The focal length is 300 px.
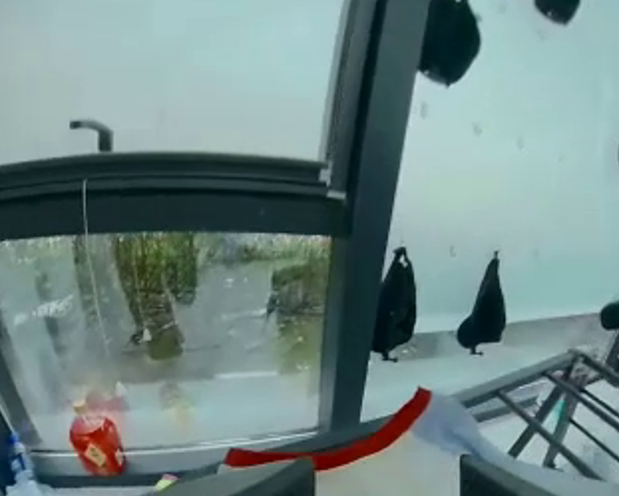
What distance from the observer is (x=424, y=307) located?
736mm

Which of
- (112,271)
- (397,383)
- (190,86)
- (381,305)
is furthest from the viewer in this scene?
(397,383)

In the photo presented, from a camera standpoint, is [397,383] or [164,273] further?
[397,383]

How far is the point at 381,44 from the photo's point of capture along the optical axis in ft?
1.557

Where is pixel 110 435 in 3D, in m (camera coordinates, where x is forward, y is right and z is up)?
(0.618, -0.520, -0.423)

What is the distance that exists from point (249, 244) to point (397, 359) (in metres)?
0.469

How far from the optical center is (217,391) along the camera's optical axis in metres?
0.676

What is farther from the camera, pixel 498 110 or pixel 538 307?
pixel 538 307

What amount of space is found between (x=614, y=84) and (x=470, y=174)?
0.731 m

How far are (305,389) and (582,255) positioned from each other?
1.059 m

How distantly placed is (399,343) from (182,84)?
0.702 metres

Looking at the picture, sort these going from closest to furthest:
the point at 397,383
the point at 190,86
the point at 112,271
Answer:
the point at 190,86
the point at 112,271
the point at 397,383

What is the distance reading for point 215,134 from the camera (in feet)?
1.711

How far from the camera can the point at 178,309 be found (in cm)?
61.9

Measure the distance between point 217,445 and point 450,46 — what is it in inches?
43.36

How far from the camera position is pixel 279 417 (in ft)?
2.364

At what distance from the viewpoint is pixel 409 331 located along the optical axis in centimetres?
69.9

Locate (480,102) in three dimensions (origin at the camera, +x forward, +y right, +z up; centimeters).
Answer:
(62.9, 37.9, 36.4)

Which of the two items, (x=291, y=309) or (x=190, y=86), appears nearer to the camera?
(x=190, y=86)

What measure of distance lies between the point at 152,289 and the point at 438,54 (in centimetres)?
75.4

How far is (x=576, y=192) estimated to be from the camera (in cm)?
74.4

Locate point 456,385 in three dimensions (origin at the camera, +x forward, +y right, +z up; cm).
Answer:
(84.2, 48.1, -44.9)

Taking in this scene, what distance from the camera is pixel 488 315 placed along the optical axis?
748 millimetres
